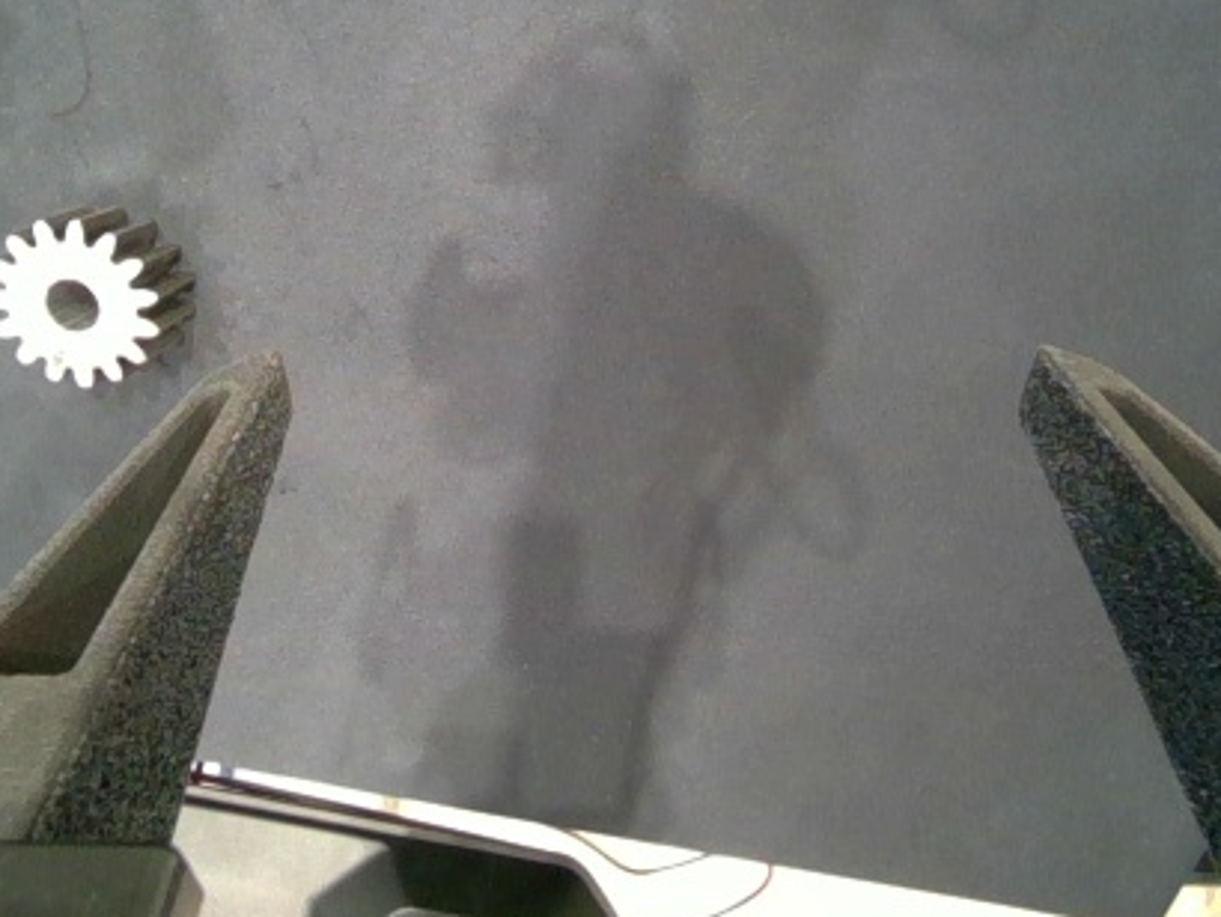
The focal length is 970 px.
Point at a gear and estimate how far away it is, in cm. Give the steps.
Pixel: (93, 302)
Endpoints: (41, 222), (135, 363)
Apparent span = √((135 − 41)² + (363 − 222)²) = 169 px
Actual span ≈ 4.7 cm
Distance = focal length × actual span ÷ apparent span = 970 × 4.7 ÷ 169 = 27.0 cm
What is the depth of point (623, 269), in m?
0.304
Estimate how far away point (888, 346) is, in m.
0.311
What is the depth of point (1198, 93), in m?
0.283
